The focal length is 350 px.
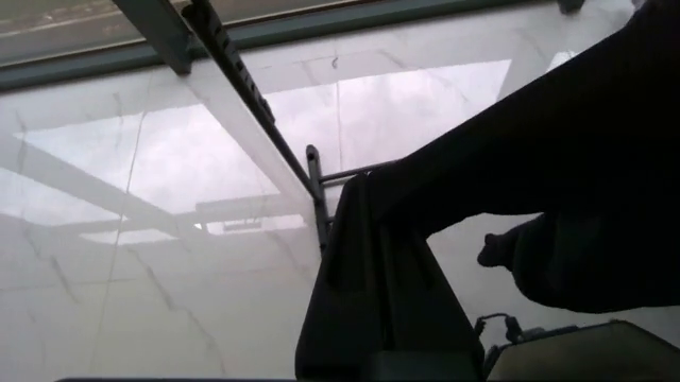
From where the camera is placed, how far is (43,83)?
1.489 m

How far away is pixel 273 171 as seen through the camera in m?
1.182

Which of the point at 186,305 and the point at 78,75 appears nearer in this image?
the point at 186,305

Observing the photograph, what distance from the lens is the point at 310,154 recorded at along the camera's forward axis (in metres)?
1.141

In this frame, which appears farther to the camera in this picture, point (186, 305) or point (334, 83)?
point (334, 83)

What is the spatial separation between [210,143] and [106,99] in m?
0.554

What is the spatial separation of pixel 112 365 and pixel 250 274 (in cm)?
47.3

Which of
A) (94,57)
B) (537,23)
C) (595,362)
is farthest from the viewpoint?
(94,57)

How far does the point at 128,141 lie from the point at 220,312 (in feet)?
2.530

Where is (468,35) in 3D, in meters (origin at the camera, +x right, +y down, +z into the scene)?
(0.492, -0.579, 1.263)

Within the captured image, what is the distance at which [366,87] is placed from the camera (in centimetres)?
124.8

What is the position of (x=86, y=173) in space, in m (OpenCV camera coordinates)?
(-0.927, -0.071, 1.288)

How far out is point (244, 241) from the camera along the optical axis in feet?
3.608

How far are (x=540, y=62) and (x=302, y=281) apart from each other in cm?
108.9

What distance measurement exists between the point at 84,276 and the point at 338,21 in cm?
126.3

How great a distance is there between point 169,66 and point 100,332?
979 millimetres

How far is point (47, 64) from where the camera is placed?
146.7cm

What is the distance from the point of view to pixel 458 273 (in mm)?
973

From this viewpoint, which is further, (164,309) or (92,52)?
(92,52)

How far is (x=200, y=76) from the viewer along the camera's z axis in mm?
1392

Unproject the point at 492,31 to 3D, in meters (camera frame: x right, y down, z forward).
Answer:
(0.579, -0.591, 1.254)

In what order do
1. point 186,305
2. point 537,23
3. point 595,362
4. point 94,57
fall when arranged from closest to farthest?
point 595,362, point 186,305, point 537,23, point 94,57

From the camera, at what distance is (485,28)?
126.5 cm
